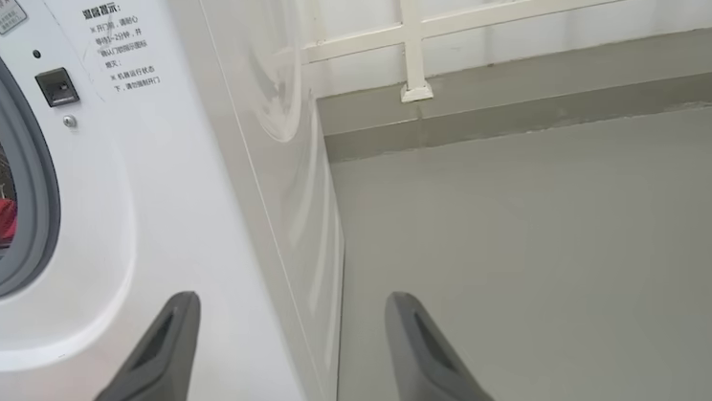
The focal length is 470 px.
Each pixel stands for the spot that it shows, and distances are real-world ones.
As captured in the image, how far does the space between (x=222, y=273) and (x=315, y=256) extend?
0.235 meters

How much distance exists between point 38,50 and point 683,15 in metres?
1.393

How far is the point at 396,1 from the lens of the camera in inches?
47.50

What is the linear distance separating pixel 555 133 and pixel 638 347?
611 millimetres

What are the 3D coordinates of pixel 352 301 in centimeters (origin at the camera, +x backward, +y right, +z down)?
(-75.9, -0.5, 16.6)

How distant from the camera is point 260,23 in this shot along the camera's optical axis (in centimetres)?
44.6

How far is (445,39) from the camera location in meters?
1.299

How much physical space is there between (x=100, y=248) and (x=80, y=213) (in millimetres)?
33

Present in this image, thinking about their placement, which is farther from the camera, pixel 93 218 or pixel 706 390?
pixel 706 390

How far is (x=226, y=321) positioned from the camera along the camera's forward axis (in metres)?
0.370

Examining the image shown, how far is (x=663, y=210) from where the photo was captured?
2.726 ft

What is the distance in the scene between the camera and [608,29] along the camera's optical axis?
127.8 centimetres

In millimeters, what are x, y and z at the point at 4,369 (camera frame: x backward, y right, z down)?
(-415, -362, 172)

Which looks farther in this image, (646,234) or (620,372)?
(646,234)

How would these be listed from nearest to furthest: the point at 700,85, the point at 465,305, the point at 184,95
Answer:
the point at 184,95 → the point at 465,305 → the point at 700,85

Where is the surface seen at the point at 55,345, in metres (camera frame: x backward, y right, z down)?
(-0.410, -0.296, 0.142)

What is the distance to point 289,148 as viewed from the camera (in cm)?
50.4

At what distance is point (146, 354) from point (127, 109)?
236 millimetres

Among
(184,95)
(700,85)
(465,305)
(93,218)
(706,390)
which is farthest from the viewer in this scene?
(700,85)

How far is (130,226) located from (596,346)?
0.574 metres

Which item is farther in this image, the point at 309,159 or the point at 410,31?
the point at 410,31

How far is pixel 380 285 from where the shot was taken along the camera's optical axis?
78.1 centimetres

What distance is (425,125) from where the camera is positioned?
116.3 centimetres
